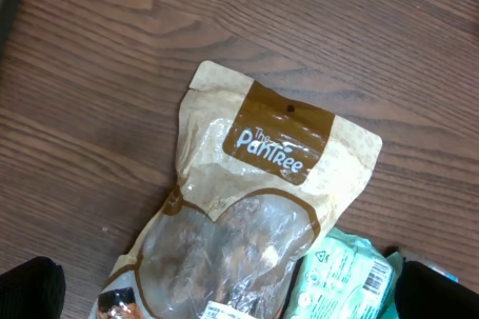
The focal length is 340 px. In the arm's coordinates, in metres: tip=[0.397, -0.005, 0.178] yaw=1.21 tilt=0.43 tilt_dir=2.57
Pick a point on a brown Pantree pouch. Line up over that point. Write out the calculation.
Brown Pantree pouch: pixel (245, 231)
Where the gripper would land: (204, 196)
Offset right in the image ≈ 0.030 m
Offset up in the image ≈ -0.025 m
Image right, in the arm's axes = (cos(yaw), sin(yaw)) = (cos(1.21), sin(1.21)) = (0.353, 0.936)
Image up, in the arm's axes = (-sin(yaw), cos(yaw)) = (-0.936, 0.353)
Move = offset right × image right + offset up × image up = 0.030 × (0.353, 0.936) + (-0.025) × (-0.936, 0.353) = (0.034, 0.019) m
Goal = tip + move = (0.397, -0.005) + (0.034, 0.019) = (0.431, 0.014) m
Length of the move = √(0.034² + 0.019²) = 0.039 m
Lined up before the move (within 0.02 m)? 0.039 ≥ 0.02, so no
